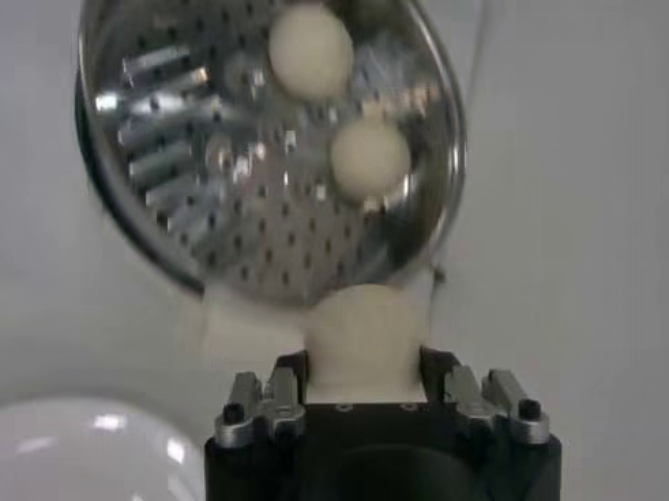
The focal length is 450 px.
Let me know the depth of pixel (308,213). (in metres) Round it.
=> 0.39 meters
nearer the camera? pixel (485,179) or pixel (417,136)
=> Pixel (417,136)
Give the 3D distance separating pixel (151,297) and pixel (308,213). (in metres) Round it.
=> 0.19 meters
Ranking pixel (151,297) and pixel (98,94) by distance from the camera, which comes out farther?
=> Pixel (151,297)
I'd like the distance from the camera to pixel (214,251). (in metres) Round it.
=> 0.35 meters
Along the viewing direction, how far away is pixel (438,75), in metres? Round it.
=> 0.40 meters
